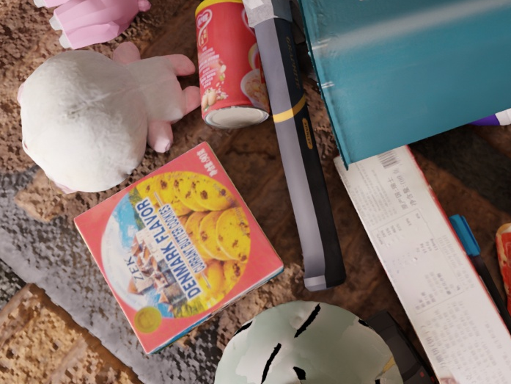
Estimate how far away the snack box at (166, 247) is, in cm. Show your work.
Edges: (110, 288), (248, 206)
True size ≈ 15.0 cm
Apparent size = √((248 − 110)² + (288 − 206)²) = 161 px
Focal length ≈ 670 px
Depth = focal length × true size / apparent size = 670 × 15.0 / 161 = 62.4 cm
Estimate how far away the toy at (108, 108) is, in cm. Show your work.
Edges: (17, 99), (200, 99)
True size ≈ 17.7 cm
Apparent size = 200 − 17 = 183 px
Depth = focal length × true size / apparent size = 670 × 17.7 / 183 = 64.8 cm
